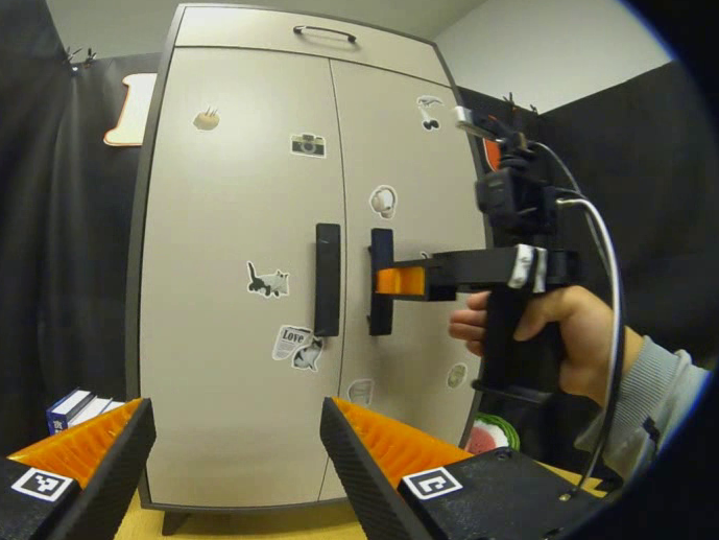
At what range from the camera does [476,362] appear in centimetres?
51.5

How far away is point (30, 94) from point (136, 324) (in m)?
0.751

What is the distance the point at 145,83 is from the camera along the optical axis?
2.259 feet

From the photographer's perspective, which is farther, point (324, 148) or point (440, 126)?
point (440, 126)

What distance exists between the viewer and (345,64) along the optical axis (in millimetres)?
458

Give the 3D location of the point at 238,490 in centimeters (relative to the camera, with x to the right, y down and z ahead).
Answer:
(-13.3, 36.3, 36.0)

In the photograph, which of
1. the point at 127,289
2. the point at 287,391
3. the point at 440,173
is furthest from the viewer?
the point at 440,173

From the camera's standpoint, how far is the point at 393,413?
450 millimetres

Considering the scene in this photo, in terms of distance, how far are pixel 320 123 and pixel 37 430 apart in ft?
3.265

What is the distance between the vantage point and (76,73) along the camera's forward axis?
0.597 m

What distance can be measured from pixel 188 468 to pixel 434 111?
2.391 feet

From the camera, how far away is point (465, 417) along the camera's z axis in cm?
51.2

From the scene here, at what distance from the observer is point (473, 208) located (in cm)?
52.9

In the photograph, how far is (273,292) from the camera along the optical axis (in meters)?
0.380

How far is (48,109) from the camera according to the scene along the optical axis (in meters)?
0.506

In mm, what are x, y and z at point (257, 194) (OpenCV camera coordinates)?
(-119, -103, 377)

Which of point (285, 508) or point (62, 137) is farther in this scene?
point (62, 137)

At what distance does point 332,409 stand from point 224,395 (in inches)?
10.81

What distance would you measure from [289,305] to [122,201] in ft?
2.102

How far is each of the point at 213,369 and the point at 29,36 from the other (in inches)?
35.34

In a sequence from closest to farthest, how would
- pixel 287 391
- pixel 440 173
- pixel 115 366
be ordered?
pixel 287 391 < pixel 440 173 < pixel 115 366

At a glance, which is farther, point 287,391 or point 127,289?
point 287,391

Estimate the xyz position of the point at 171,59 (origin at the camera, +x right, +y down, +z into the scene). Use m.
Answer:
(-0.242, -0.362, 0.343)
